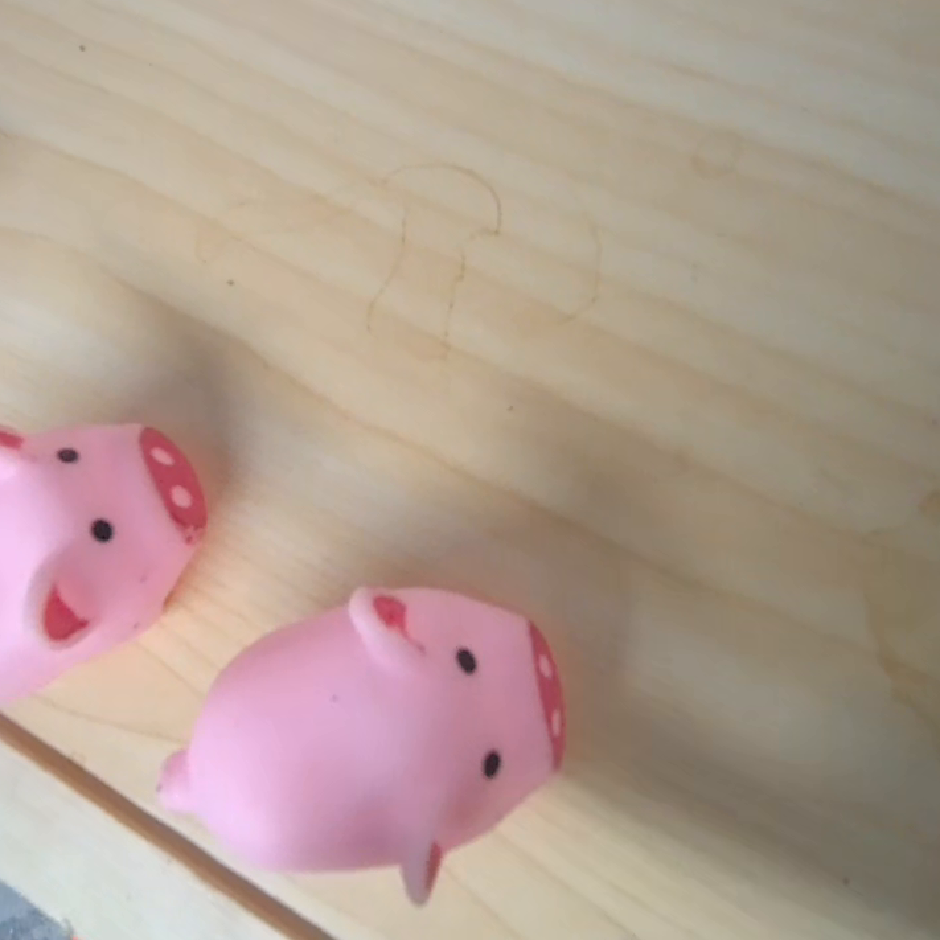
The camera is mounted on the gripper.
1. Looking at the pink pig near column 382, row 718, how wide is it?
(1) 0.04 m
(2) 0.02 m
1
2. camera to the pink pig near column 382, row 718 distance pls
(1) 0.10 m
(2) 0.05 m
1
